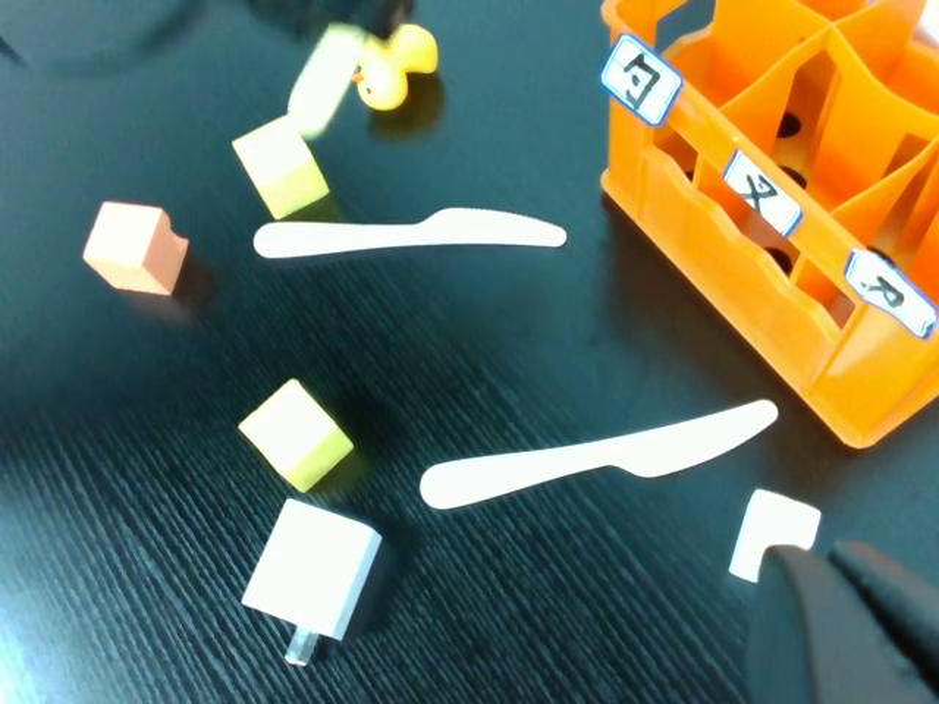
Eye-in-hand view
the white block seen at 308,580 width across = 5 cm
the yellow cube seen at 298,439 width across = 4 cm
3D distance between the white block seen at 308,580 and the yellow cube seen at 298,439 = 7 cm
